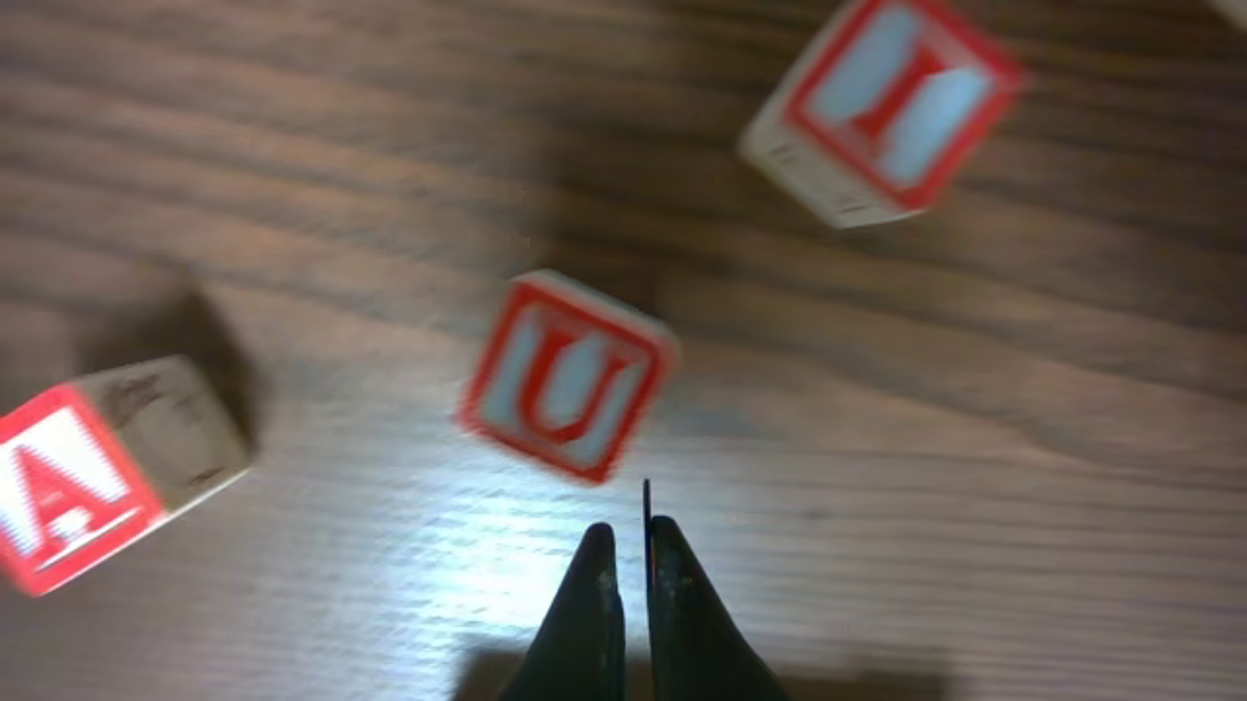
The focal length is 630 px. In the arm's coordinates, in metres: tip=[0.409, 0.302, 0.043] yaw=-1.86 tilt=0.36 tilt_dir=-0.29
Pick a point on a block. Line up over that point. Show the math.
Block: at (123, 448)
Where the gripper would land: (617, 487)
Gap right in the picture ≈ -0.088 m
Gap up in the picture ≈ 0.015 m
Picture right, in the arm's axes = (cos(yaw), sin(yaw)) = (cos(-1.86), sin(-1.86)) = (-0.285, -0.958)
Picture up, in the arm's axes = (-sin(yaw), cos(yaw)) = (0.958, -0.285)
Move = gap right × picture right + gap up × picture up = -0.088 × (-0.285, -0.958) + 0.015 × (0.958, -0.285) = (0.039, 0.080) m
Target = tip + move = (0.409, 0.302) + (0.039, 0.080) = (0.448, 0.382) m
Distance to move = √(0.039² + 0.080²) = 0.089 m
Lined up already (within 0.02 m)? 0.089 ≥ 0.02, so no
